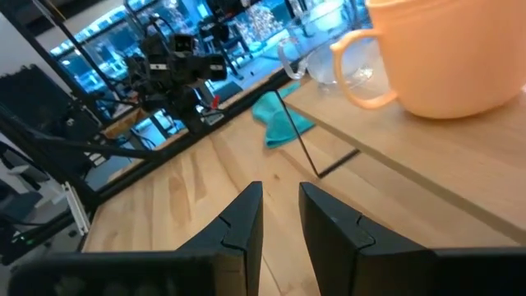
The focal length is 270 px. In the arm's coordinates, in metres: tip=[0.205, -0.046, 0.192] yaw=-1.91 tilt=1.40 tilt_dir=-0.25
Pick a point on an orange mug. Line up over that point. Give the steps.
Orange mug: at (452, 41)
Spot straight below the gripper: below the image
Gap right in the image ≈ 0.104 m
Gap up in the image ≈ 0.069 m
Image right, in the arm's axes = (cos(yaw), sin(yaw)) = (cos(-1.91), sin(-1.91)) = (-0.333, -0.943)
Image up, in the arm's axes = (-sin(yaw), cos(yaw)) = (0.943, -0.333)
Move = gap right · image right + gap up · image up = 0.104 · (-0.333, -0.943) + 0.069 · (0.943, -0.333) = (0.030, -0.121) m
Goal = tip + move = (0.205, -0.046) + (0.030, -0.121) = (0.235, -0.167) m
Length of the move = √(0.030² + (-0.121)²) = 0.125 m
Lined up before moving (within 0.02 m)? 0.125 ≥ 0.02, so no
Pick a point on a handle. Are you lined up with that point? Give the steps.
Handle: at (353, 36)
Spot straight below the gripper: below the image
Gap right in the image ≈ 0.063 m
Gap up in the image ≈ 0.103 m
Image right, in the arm's axes = (cos(yaw), sin(yaw)) = (cos(-1.91), sin(-1.91)) = (-0.333, -0.943)
Image up, in the arm's axes = (-sin(yaw), cos(yaw)) = (0.943, -0.333)
Move = gap right · image right + gap up · image up = 0.063 · (-0.333, -0.943) + 0.103 · (0.943, -0.333) = (0.076, -0.094) m
Goal = tip + move = (0.205, -0.046) + (0.076, -0.094) = (0.281, -0.140) m
Length of the move = √(0.076² + (-0.094)²) = 0.121 m
Lined up (within 0.02 m)? 0.121 ≥ 0.02, so no
